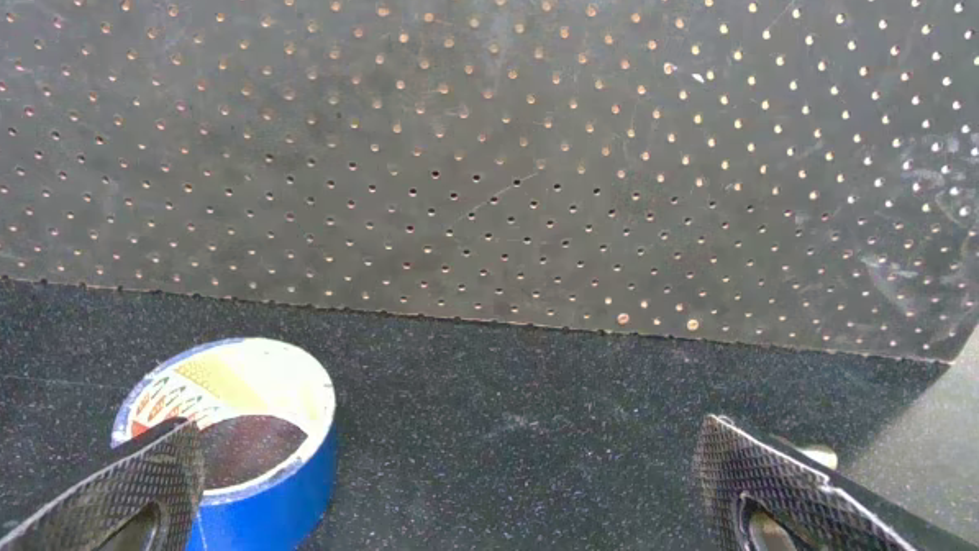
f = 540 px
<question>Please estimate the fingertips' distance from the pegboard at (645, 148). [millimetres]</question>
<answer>approx. 276 mm</answer>
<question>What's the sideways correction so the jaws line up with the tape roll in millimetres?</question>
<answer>left by 108 mm</answer>
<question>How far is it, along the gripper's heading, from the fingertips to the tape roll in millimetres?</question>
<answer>approx. 139 mm</answer>
